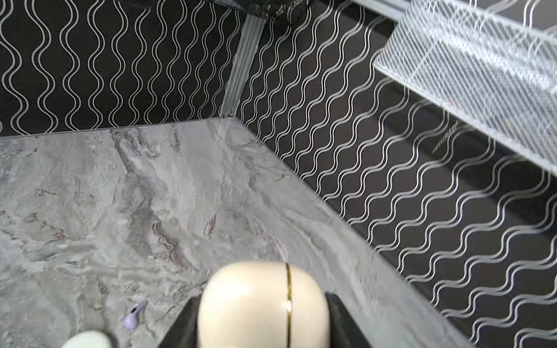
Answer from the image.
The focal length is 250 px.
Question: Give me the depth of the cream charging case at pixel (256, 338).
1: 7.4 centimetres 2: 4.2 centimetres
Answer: 1

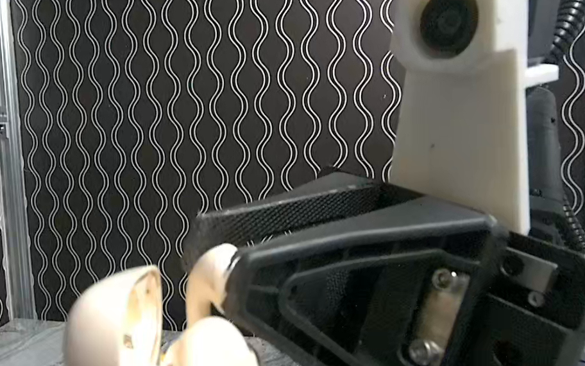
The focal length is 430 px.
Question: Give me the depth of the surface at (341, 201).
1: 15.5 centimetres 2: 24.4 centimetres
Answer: 1

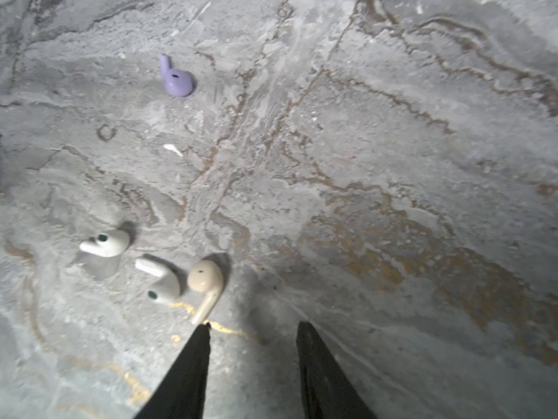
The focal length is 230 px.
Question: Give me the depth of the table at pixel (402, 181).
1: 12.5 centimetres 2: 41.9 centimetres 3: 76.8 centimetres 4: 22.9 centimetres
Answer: 1

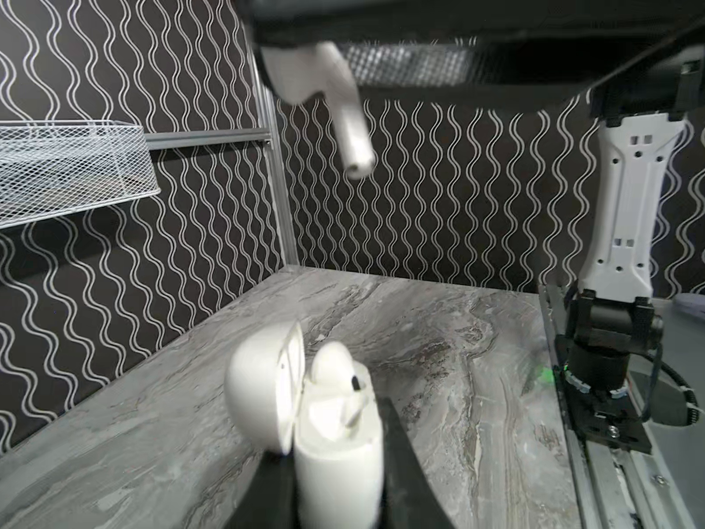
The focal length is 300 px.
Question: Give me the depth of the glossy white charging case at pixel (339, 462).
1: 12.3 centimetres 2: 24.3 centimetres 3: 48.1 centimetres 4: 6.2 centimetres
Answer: 4

